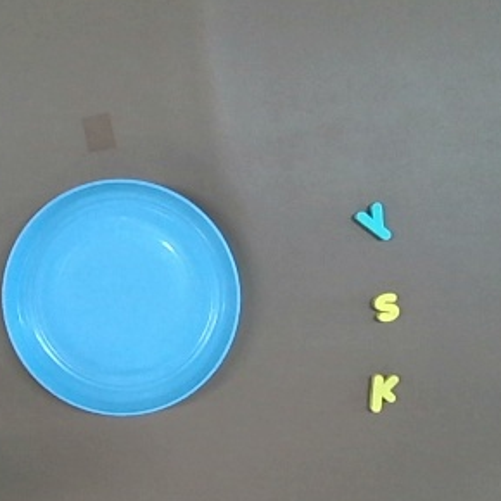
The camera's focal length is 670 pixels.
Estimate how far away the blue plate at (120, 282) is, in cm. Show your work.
Actual span ≈ 19.7 cm
Edge pixels: (2, 298), (239, 298)
Span in pixels = 239 − 2 = 237 px
Distance = focal length × actual span ÷ span in pixels = 670 × 19.7 ÷ 237 = 55.7 cm
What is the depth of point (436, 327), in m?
0.58
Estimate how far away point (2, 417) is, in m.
0.59
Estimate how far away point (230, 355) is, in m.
0.58
